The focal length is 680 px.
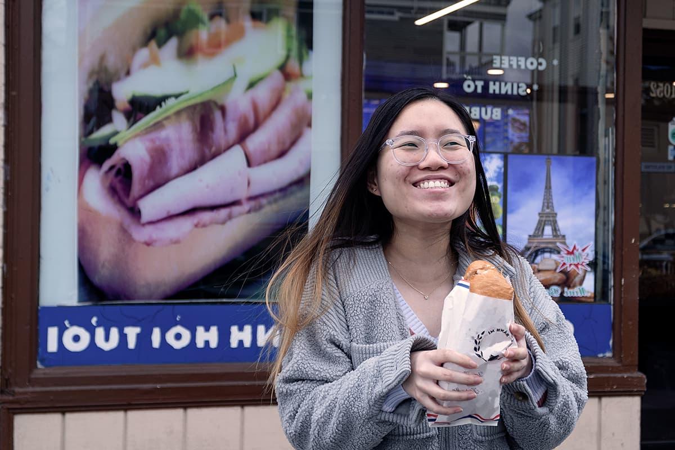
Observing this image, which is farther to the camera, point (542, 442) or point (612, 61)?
point (612, 61)

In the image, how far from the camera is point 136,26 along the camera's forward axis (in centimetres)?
381

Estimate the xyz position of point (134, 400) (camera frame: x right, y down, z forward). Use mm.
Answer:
(-1090, 945, 3662)

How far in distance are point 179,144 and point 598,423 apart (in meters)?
2.96

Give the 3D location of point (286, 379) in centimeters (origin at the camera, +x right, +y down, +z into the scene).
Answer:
(-12, 38, 167)

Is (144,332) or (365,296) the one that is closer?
(365,296)

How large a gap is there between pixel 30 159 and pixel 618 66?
11.4 ft

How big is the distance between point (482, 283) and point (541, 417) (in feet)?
1.22

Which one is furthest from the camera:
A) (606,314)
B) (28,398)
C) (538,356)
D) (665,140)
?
(665,140)

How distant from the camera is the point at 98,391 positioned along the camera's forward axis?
363 centimetres

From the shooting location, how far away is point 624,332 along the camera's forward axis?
4152mm

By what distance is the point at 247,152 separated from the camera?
3.92 m

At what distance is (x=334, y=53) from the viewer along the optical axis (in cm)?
400

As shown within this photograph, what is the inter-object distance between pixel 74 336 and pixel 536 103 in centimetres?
308

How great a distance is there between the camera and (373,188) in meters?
1.85

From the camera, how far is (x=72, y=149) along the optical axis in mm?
3729

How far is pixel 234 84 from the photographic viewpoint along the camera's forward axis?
3.92 meters

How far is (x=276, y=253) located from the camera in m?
3.98

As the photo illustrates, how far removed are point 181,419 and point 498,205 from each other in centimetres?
224

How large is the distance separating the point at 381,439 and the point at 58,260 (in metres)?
2.73

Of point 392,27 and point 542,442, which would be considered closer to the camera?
point 542,442

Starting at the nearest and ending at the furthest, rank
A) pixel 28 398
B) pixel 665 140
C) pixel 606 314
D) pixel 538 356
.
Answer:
pixel 538 356
pixel 28 398
pixel 606 314
pixel 665 140

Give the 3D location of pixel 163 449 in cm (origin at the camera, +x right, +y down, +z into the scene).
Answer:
(-94, 122, 371)
